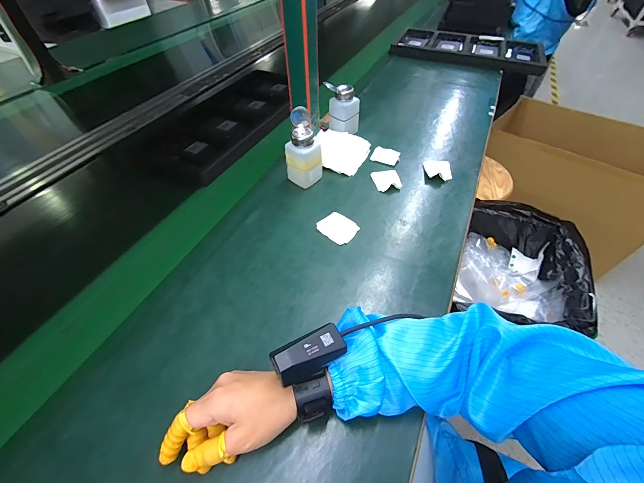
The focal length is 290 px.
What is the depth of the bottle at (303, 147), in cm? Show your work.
Edges: (299, 106), (305, 189)
True size ≈ 15.0 cm
Size in pixels = sqrt((305 - 299)^2 + (189 - 106)^2) = 83 px
Distance from the camera = focal length * true size / size in pixels = 290 * 15.0 / 83 = 52.4 cm
